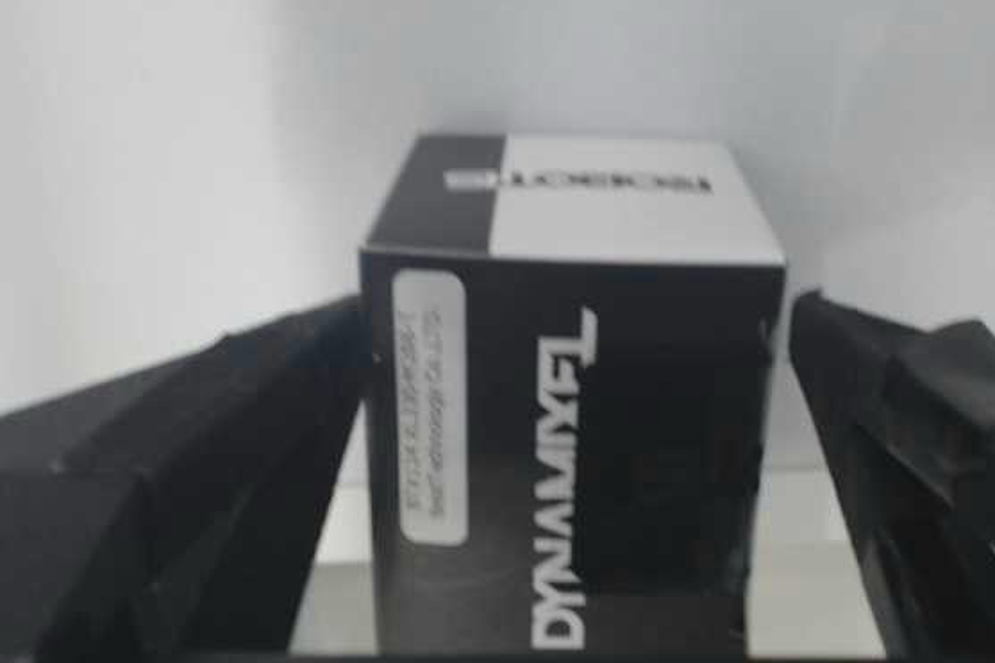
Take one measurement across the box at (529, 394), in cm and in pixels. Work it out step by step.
Real size ≈ 4.6 cm
Edges: (372, 394), (763, 394)
Size in pixels = 763 - 372 = 391 px
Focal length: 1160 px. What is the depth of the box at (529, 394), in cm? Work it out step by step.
Distance = focal length * real size / size in pixels = 1160 * 4.6 / 391 = 13.6 cm
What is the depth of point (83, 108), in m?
0.181
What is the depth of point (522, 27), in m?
0.176
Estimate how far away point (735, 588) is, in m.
0.148
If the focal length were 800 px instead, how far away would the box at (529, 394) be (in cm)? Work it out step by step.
Distance = focal length * real size / size in pixels = 800 * 4.6 / 391 = 9.4 cm
